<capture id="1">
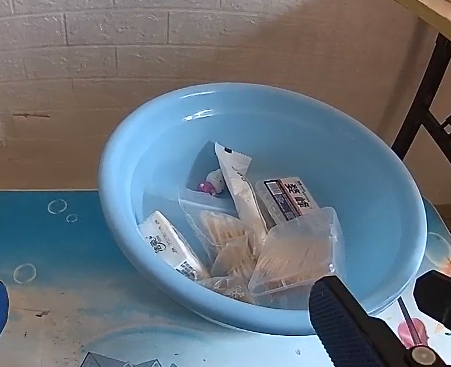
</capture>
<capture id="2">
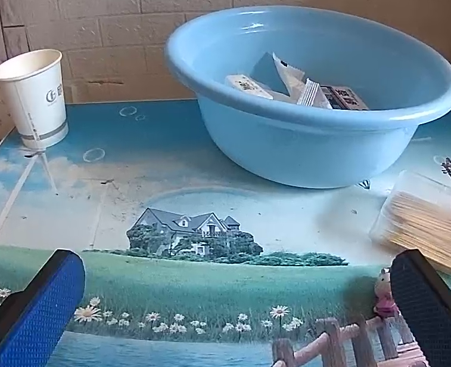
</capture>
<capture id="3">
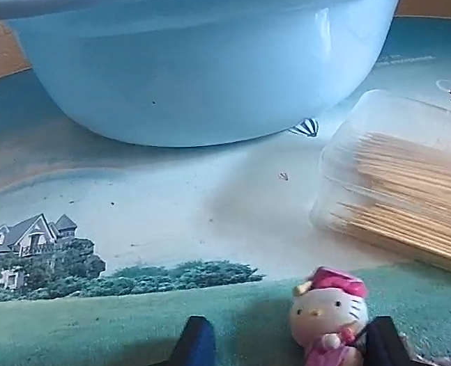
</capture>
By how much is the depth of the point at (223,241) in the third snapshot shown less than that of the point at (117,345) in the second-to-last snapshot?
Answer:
1.4 inches
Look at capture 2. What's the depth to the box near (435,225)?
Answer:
9.7 inches
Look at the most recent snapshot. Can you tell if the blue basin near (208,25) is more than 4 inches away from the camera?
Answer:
yep
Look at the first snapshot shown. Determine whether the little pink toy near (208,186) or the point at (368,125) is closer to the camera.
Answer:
the little pink toy near (208,186)
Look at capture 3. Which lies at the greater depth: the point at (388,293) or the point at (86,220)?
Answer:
the point at (86,220)
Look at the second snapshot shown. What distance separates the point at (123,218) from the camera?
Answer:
10.6 inches
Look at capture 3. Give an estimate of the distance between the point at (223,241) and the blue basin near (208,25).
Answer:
3.0 inches
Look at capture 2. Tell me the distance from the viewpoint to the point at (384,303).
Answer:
7.8 inches
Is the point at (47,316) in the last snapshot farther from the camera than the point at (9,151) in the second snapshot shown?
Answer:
nope
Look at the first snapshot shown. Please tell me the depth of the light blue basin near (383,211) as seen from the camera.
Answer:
11.5 inches
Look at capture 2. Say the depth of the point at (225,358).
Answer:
7.4 inches
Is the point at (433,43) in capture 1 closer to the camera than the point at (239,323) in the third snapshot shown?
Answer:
nope
